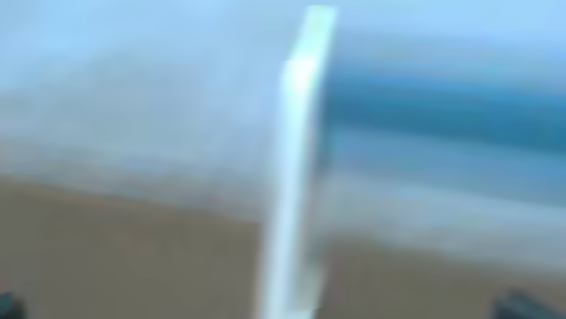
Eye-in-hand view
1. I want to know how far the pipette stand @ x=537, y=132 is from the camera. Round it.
14 inches.
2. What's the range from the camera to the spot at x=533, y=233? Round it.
27 inches.
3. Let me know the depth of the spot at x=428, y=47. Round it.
25 inches.
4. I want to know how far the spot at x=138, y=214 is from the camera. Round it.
27 inches.
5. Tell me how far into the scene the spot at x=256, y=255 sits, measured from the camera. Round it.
25 inches.
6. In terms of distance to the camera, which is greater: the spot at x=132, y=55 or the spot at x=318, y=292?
The spot at x=132, y=55.
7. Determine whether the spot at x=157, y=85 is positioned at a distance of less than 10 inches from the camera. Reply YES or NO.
NO.
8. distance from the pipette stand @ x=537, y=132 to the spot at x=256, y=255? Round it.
14 inches.
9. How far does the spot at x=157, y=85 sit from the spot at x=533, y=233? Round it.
20 inches.
